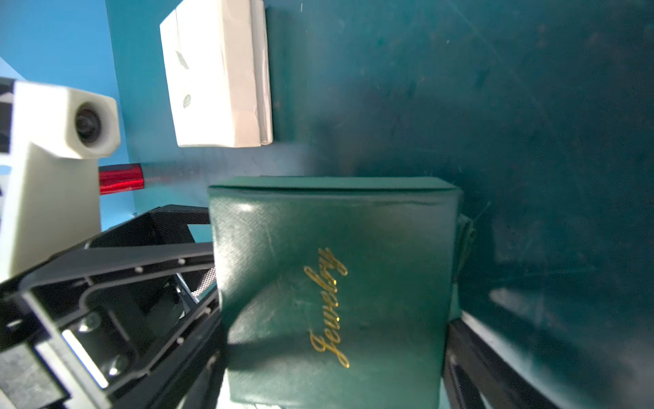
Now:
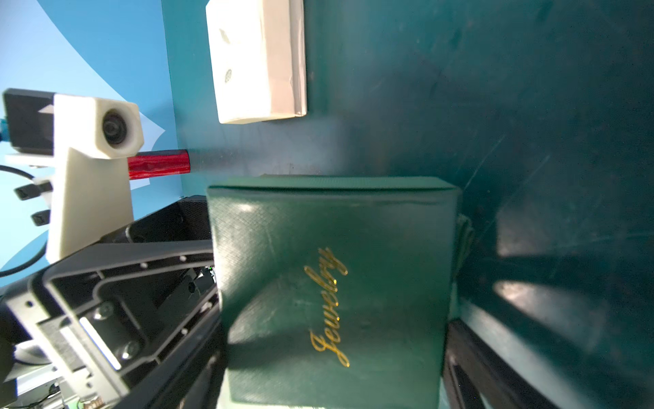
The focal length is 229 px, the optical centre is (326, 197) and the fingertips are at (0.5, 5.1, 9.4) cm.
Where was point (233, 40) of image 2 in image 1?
[192, 65]
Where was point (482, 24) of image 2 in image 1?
[433, 80]
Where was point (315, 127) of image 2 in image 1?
[281, 155]
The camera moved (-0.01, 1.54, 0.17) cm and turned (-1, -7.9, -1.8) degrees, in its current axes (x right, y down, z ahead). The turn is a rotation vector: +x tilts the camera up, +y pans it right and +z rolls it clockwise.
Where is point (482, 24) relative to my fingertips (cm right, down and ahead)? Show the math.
Match in image 1: (433, 80)
Lens distortion: small
With the camera's turn undone = (433, 80) rotated by (1, 7.9, 1.8) degrees = (480, 69)
Parallax in y = 69 − 24 = 45 px
Pixels from centre = 69 − 197 = -128 px
Depth = (focal length × move down − pixels from centre × move ahead) ÷ parallax = (229 × 1.54 − (-128) × 0.17) ÷ 45 = (352.66 − (-21.76)) ÷ 45 = 374.42 ÷ 45 = 8.3 cm
Right of the camera ≈ 5.7 cm
Down from the camera ≈ -5.9 cm
From the fingertips = (right, down, depth) − fingertips = (5.7, -5.9, 8.3) − (0.5, 5.1, 9.4) = (5.2, -11.0, -1.1) cm
Is that point where the fingertips would close? no
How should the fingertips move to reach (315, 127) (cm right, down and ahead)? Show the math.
Match in image 1: (281, 155)
Lens distortion: small, but non-square pixels can throw off triangulation
Estimated depth ≈ 16.4 cm
Right of the camera ≈ -0.8 cm
Down from the camera ≈ -4.6 cm
From the fingertips = (right, down, depth) − fingertips = (-0.8, -4.6, 16.4) − (0.5, 5.1, 9.4) = (-1.3, -9.7, 7.0) cm
Is that point where the fingertips would close? no
